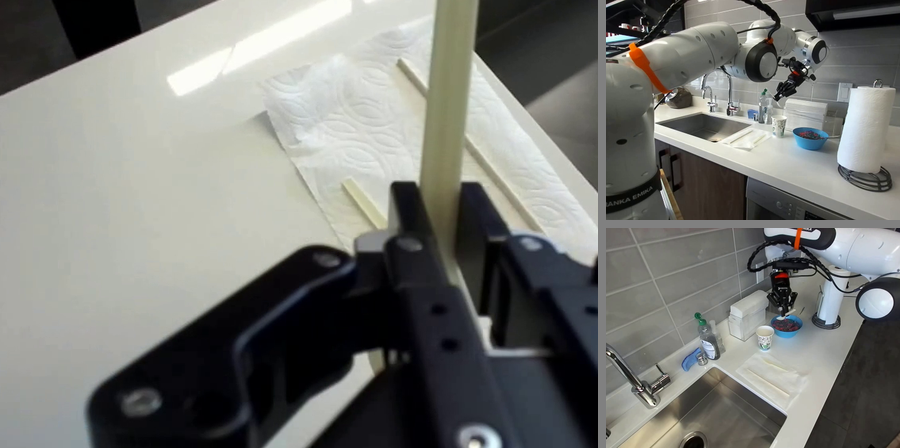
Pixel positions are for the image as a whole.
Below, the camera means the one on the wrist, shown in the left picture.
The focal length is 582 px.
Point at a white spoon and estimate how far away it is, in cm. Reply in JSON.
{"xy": [450, 77], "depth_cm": 15.1}
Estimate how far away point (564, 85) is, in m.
0.71
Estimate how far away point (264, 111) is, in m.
0.43
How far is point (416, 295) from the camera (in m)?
0.10
